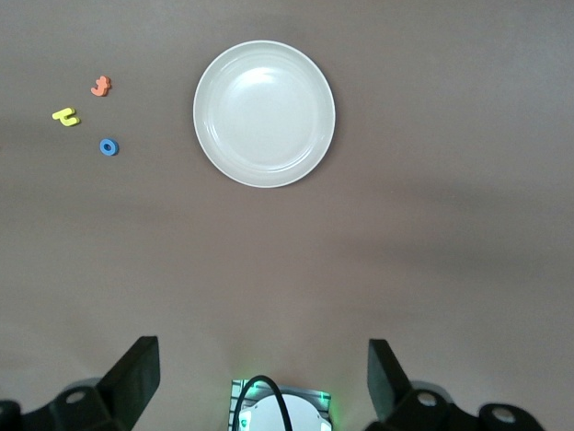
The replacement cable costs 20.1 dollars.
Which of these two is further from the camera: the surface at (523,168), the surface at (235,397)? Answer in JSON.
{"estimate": "surface at (235,397)"}
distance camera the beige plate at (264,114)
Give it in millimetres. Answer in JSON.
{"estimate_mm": 513}
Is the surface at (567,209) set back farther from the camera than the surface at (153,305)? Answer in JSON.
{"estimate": false}
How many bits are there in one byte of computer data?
Eight bits
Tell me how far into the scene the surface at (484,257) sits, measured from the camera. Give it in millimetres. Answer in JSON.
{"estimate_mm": 566}
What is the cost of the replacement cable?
The replacement cable costs 20.1 dollars.
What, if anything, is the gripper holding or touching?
The gripper is not holding or touching anything.
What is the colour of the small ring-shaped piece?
Blue
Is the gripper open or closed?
It is open.
